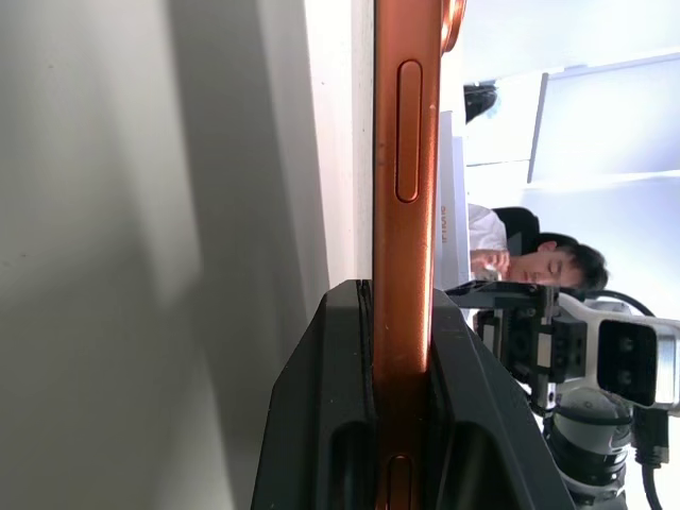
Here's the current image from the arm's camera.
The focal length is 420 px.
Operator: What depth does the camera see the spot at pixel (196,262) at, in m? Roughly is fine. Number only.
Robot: 0.09
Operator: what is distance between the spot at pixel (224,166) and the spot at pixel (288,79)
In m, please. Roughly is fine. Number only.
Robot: 0.05
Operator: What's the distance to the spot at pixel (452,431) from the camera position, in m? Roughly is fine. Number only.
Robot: 0.06
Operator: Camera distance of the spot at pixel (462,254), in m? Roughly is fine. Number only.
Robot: 0.42
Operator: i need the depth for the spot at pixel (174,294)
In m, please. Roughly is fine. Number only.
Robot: 0.08
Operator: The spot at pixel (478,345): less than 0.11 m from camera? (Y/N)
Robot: Y.
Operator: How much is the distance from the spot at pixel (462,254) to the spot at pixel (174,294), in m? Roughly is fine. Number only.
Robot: 0.37
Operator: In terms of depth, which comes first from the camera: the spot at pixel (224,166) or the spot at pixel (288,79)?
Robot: spot at pixel (224,166)
